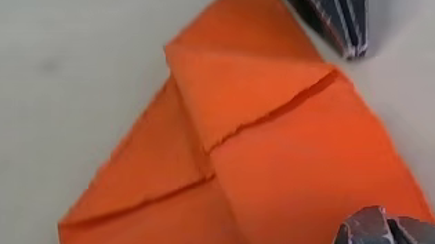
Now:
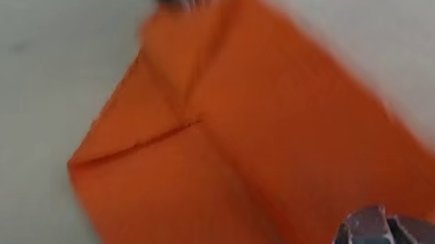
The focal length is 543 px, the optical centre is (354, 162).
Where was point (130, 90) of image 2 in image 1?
[163, 108]
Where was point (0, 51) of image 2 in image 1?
[44, 58]
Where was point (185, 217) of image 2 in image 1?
out of view
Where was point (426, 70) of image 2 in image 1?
out of view
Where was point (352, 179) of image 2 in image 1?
out of view
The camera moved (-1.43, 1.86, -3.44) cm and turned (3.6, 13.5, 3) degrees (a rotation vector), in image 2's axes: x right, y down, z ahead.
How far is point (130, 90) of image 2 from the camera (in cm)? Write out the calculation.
Match in image 1: (163, 108)
Lens distortion: small
With the camera's turn undone = (163, 108) rotated by (-3.6, -13.5, -3) degrees = (2, 153)
Parallax in x = 2 - 130 = -128 px
Pixels from centre = 2 - 354 = -352 px
Depth = (focal length · move right - pixels from centre · move ahead) / parallax = (543 · (-1.43) - (-352) · (-3.44)) / (-128) = (-776.49 - 1210.88) / (-128) = -1987.37 / (-128) = 15.5 cm
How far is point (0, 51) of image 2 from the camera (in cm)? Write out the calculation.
Match in image 1: (44, 58)
Lens distortion: too large to triangulate
Depth ≈ 16.3 cm
